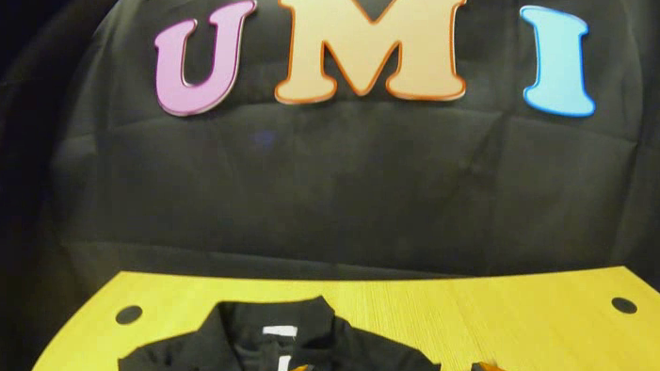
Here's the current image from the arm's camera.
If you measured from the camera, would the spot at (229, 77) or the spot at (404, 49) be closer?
the spot at (404, 49)
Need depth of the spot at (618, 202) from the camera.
36.6 centimetres
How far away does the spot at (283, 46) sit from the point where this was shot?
52.7 centimetres
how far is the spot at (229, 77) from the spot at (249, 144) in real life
17.6 centimetres
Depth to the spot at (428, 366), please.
23.2 centimetres
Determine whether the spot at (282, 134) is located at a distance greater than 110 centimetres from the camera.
no
